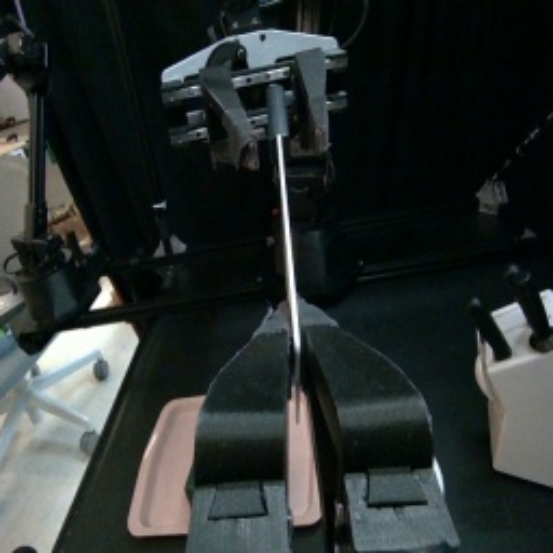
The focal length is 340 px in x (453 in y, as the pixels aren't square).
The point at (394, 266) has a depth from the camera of 0.635 m.
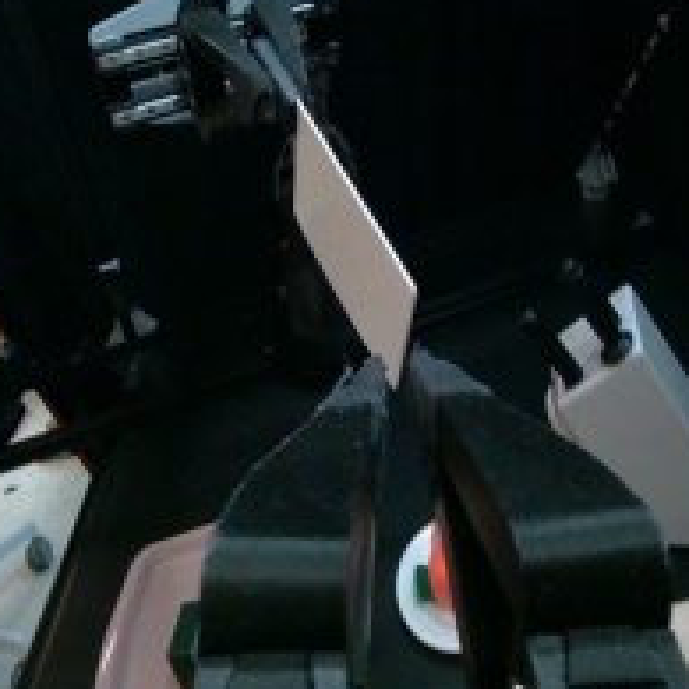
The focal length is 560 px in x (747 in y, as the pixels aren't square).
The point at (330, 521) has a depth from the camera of 0.079 m.
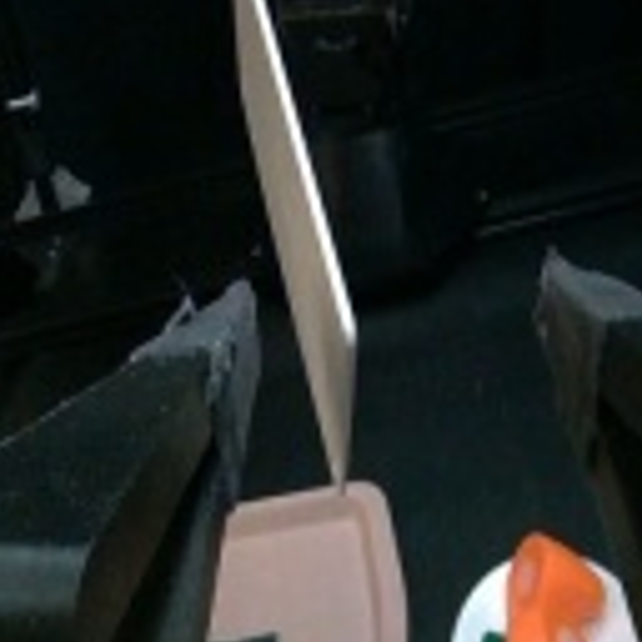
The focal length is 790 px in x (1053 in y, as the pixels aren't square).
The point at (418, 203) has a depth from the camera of 0.624 m.
